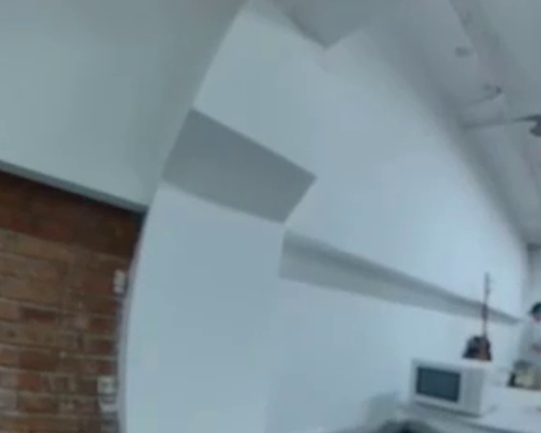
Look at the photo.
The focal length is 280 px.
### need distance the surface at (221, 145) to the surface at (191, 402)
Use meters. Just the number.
0.67

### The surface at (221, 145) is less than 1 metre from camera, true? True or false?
true

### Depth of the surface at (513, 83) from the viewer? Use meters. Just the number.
1.71

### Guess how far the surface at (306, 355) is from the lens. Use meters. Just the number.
1.13

